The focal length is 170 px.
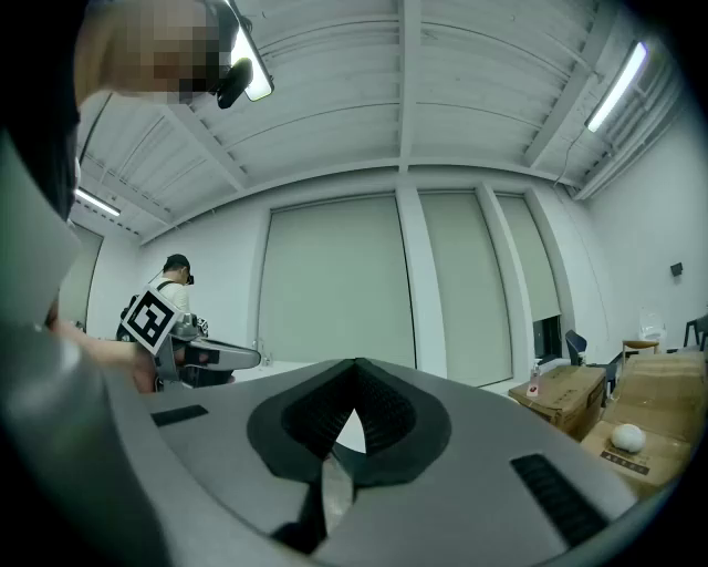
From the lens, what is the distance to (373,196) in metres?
1.87

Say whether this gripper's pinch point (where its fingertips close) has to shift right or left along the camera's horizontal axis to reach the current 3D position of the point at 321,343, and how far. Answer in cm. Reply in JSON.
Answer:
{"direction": "left", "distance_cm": 31.6}

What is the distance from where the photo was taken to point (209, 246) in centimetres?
188.7

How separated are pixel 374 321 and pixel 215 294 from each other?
1.91 metres

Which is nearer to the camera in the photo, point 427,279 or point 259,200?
point 427,279

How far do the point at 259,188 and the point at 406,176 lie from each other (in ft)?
5.87

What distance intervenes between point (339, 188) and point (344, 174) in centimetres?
21.4

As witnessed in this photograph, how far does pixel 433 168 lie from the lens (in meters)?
1.63

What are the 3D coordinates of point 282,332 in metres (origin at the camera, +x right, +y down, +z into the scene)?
(-0.757, 0.539, 1.639)

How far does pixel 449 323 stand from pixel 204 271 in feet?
9.83

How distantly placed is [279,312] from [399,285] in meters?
1.30

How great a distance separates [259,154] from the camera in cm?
146.7

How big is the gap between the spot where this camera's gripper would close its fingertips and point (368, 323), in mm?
1488

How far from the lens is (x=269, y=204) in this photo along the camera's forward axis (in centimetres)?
190.6

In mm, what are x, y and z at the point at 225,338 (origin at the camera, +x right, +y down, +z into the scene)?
(-1432, 627, 1524)

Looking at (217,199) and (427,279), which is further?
(217,199)

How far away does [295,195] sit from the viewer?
182.9 cm

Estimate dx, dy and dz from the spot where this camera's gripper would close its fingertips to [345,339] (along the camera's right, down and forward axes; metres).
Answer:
(-0.075, 0.498, 1.434)

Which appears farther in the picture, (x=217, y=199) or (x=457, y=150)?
(x=217, y=199)

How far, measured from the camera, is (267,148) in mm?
1420

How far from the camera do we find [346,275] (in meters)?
1.69

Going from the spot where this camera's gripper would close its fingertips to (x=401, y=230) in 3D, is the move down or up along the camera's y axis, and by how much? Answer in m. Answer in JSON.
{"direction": "up", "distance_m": 0.606}

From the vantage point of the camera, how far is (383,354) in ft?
4.79

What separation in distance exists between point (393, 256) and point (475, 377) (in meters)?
1.45

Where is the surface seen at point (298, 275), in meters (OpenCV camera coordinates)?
(-0.615, -0.073, 1.769)
